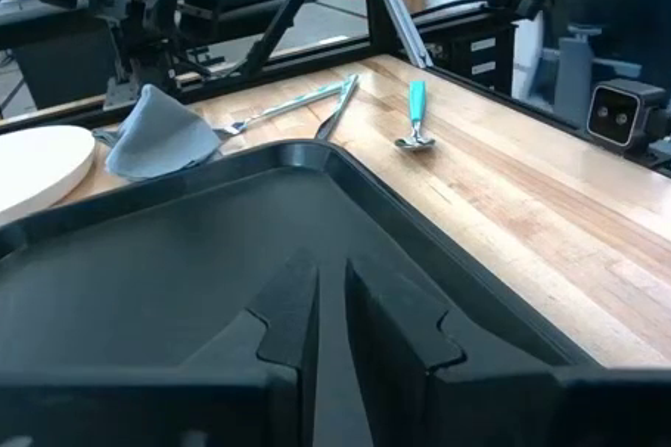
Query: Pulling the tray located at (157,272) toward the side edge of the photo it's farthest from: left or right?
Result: Right
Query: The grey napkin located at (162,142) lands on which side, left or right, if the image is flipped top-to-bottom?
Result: Left
